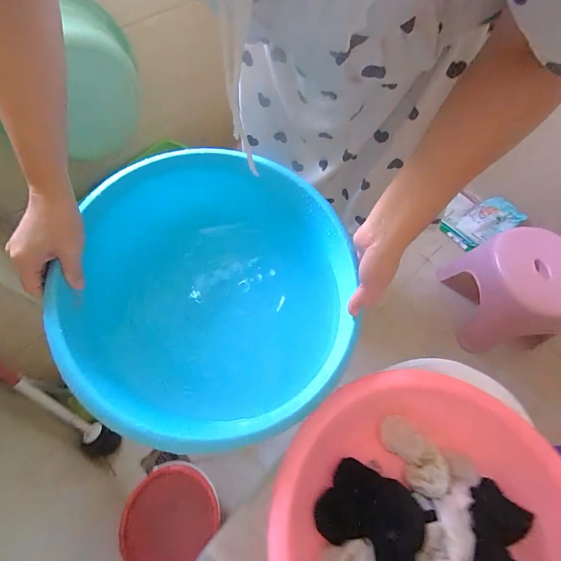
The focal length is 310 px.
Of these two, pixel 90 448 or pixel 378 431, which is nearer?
pixel 378 431

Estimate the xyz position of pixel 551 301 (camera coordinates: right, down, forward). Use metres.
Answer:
(0.815, 0.064, 0.939)

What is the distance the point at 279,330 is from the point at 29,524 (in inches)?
23.54

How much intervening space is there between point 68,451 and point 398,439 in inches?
32.18

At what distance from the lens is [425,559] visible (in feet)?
1.365

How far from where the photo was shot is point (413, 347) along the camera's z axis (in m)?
1.132

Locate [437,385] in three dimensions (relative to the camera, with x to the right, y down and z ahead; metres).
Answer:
(0.226, 0.151, 0.448)

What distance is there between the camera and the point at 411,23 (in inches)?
10.15

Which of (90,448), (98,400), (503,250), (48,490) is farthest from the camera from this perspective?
(503,250)

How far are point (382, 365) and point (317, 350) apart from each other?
30.87 inches

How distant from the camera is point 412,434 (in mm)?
474

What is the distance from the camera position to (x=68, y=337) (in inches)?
14.20

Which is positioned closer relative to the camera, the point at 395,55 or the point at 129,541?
the point at 395,55

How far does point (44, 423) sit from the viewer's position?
0.793 metres

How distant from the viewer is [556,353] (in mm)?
1133

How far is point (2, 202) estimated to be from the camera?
2.586 ft

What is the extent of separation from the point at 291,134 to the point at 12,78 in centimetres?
39.1

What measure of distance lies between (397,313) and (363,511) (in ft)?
2.743

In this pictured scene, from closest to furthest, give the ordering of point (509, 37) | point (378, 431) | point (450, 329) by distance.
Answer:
1. point (509, 37)
2. point (378, 431)
3. point (450, 329)

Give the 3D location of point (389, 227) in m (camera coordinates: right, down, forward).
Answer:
(0.122, -0.060, 0.351)

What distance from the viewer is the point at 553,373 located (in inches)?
43.70

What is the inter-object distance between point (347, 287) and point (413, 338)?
2.672 ft
